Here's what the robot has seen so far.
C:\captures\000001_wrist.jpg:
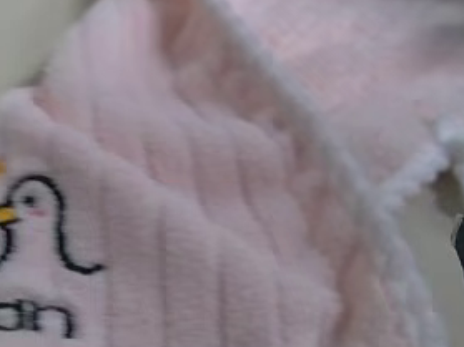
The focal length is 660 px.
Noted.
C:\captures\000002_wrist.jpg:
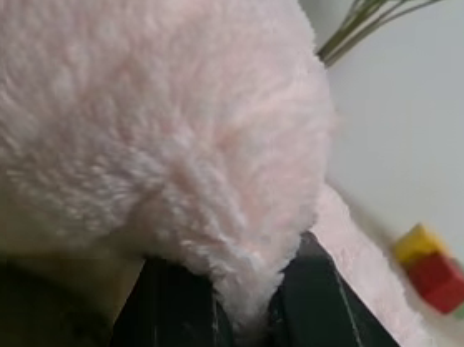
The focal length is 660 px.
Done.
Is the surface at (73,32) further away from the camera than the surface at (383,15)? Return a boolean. false
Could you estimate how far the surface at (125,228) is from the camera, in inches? 2.8
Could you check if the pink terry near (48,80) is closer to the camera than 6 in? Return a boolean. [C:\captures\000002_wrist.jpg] true
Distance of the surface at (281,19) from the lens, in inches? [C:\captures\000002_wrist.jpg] 3.1
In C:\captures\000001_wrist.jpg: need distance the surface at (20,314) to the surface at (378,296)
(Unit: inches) 3.4
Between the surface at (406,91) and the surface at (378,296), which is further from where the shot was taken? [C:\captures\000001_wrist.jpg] surface at (406,91)
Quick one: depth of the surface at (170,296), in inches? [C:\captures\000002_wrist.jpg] 2.6
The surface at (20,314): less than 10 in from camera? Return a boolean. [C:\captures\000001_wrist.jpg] true
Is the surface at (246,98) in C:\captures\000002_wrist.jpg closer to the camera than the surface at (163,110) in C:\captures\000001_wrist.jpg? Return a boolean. true
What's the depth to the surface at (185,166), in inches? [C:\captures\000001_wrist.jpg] 7.3
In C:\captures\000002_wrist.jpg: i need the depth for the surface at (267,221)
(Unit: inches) 2.8
